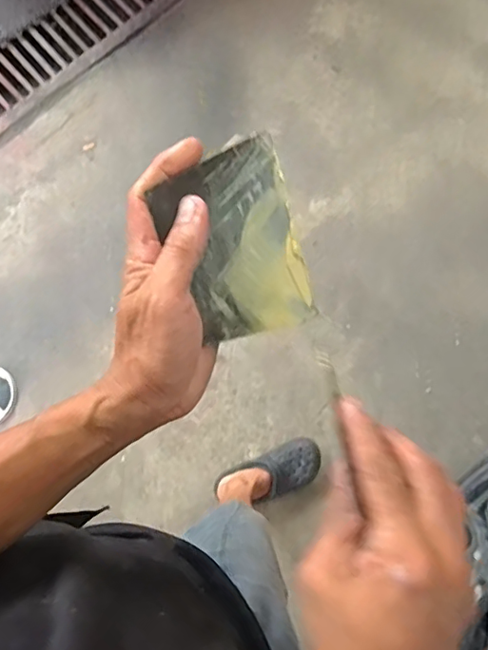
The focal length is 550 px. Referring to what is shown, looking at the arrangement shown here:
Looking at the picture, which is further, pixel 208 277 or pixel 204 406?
pixel 204 406

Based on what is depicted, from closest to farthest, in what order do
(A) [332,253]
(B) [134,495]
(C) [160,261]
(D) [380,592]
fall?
1. (D) [380,592]
2. (C) [160,261]
3. (B) [134,495]
4. (A) [332,253]

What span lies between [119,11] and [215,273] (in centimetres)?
184.3

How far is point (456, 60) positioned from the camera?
1.708m

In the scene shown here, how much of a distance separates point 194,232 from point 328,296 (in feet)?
3.794

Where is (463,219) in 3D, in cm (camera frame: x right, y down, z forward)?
(59.5, -28.5, 156.3)

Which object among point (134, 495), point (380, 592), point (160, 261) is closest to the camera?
point (380, 592)

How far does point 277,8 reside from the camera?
1765 millimetres

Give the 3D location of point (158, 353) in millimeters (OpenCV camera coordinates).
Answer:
(-48, 16, 300)

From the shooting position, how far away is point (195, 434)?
54.34 inches

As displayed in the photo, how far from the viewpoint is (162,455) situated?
1361 mm

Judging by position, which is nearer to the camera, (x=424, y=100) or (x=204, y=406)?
(x=204, y=406)

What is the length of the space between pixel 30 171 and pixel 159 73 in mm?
483

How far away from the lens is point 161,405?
318 mm

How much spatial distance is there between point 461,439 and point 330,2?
1.365m

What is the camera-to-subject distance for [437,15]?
174.3 centimetres

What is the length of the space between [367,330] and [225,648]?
1.145 metres

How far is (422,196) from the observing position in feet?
5.151

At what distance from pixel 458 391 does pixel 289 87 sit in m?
0.986

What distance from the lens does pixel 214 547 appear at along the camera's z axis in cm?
74.8

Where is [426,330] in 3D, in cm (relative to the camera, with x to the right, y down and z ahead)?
(47.6, 1.5, 148.7)

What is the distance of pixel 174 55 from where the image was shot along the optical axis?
1.671 meters

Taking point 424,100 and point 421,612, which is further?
point 424,100
